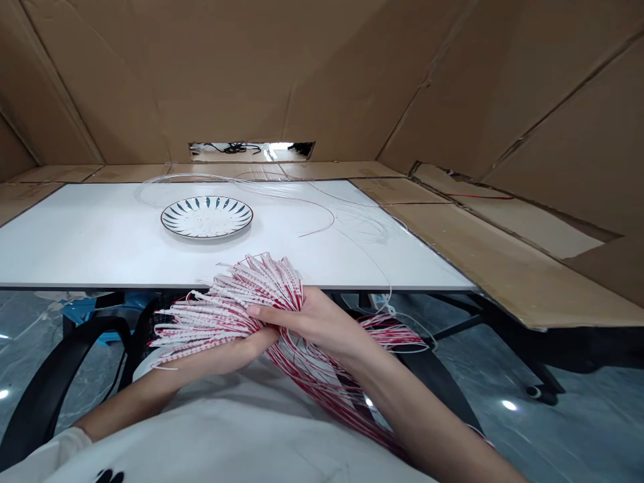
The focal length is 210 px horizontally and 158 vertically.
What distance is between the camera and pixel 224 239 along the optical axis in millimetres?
360

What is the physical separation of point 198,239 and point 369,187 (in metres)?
0.505

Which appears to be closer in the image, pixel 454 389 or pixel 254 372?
pixel 254 372

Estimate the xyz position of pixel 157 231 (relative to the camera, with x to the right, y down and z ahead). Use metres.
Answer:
(-0.304, -0.026, 0.329)

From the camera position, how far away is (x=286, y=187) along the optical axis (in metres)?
0.592

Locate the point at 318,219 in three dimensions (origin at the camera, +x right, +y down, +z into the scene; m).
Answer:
(-0.009, -0.061, 0.487)

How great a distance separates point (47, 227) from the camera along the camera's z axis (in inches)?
9.57

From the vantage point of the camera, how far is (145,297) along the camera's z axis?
0.483 m

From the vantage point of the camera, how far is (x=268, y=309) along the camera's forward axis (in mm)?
209

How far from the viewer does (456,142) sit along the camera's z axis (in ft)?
2.121

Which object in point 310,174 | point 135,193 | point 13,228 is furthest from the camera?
point 310,174

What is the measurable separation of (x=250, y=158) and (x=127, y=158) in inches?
16.40

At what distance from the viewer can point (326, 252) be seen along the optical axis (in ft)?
1.336

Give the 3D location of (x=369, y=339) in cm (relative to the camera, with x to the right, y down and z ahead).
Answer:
(3.6, 11.3, 21.9)

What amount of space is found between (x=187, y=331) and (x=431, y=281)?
14.07 inches

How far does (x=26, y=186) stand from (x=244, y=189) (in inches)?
23.08

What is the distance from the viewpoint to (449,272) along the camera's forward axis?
435mm

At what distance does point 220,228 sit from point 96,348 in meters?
0.960

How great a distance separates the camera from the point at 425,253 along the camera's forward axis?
0.466m

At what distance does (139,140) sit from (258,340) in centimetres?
74.2

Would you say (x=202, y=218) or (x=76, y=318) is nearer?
(x=202, y=218)

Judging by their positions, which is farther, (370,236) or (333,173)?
(333,173)

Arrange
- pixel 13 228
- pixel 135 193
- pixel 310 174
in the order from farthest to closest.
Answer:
1. pixel 310 174
2. pixel 135 193
3. pixel 13 228
